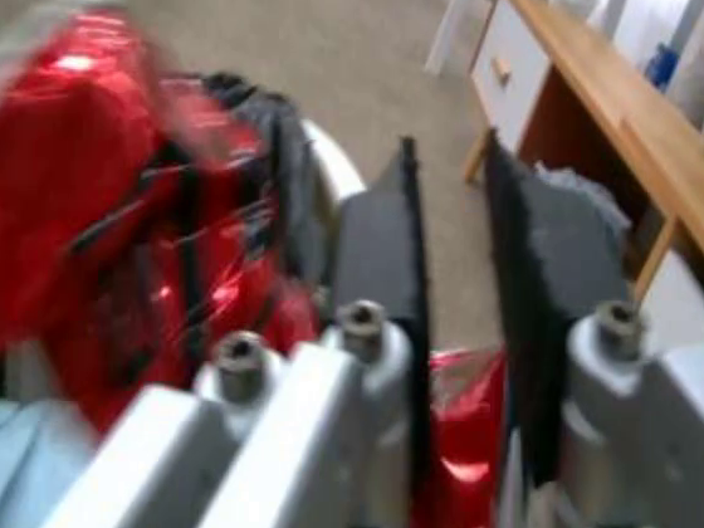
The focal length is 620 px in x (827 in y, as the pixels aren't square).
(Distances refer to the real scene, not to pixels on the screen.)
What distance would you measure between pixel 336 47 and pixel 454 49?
2.446 ft

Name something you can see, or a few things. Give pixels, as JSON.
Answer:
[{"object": "can", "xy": [112, 191]}]

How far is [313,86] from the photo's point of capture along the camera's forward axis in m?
1.62

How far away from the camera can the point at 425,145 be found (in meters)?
1.64

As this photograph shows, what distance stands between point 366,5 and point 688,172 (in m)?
1.82

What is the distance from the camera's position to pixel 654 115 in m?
1.02

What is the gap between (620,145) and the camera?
0.84 meters

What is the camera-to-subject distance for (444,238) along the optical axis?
1317 mm

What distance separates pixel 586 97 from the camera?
963mm

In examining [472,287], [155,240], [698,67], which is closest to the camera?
[155,240]

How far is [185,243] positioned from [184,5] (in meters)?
1.62

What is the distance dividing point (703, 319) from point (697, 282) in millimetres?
47

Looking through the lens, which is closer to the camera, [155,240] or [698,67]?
[155,240]

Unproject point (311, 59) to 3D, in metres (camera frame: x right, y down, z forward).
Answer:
(-0.117, -0.441, 1.752)

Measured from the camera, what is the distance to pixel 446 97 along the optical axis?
6.597ft

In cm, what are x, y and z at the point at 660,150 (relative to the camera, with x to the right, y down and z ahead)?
(43.0, -11.8, 82.1)

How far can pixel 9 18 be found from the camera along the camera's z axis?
1.24m
